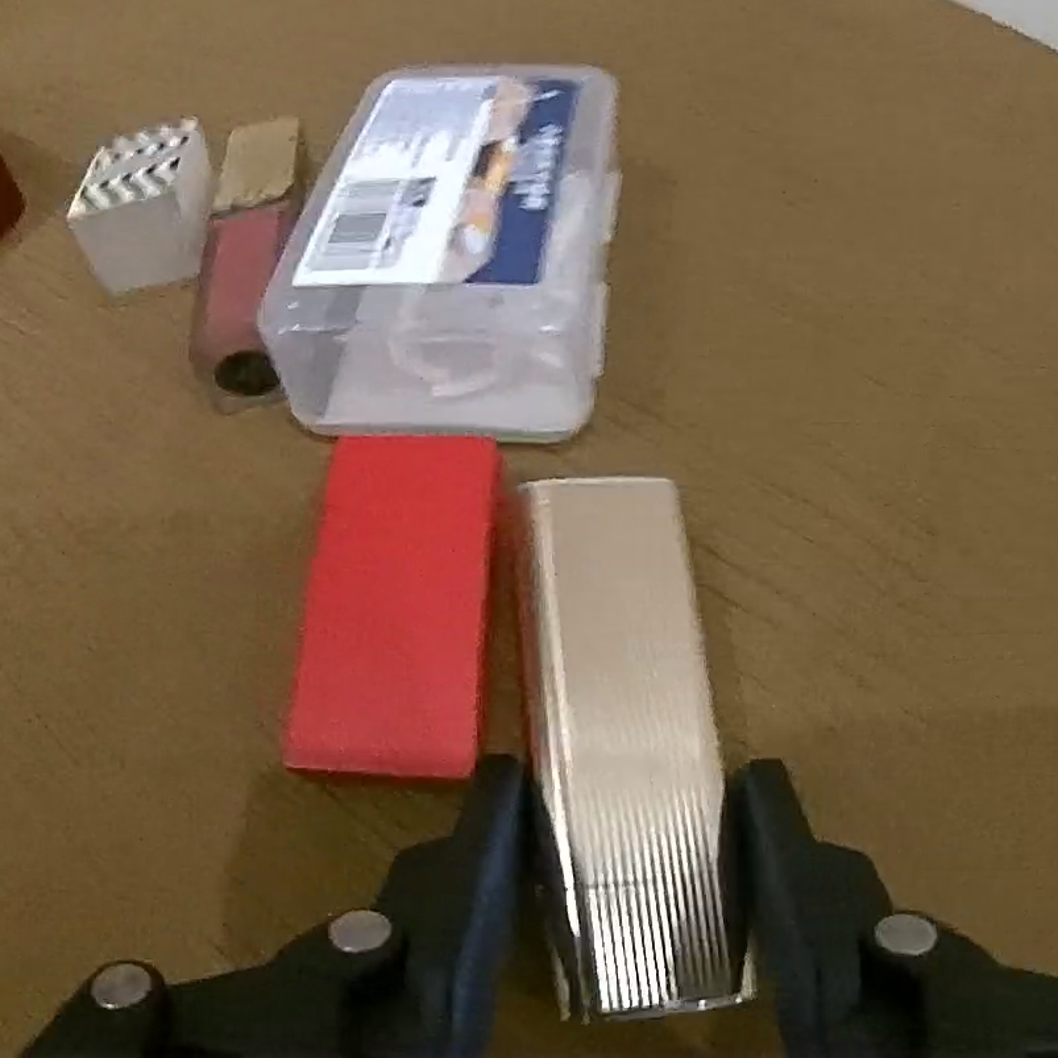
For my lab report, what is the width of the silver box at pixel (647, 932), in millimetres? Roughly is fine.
28 mm.
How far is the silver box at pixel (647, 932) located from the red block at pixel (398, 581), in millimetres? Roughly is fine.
70 mm.
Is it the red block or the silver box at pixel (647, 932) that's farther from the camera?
The red block.
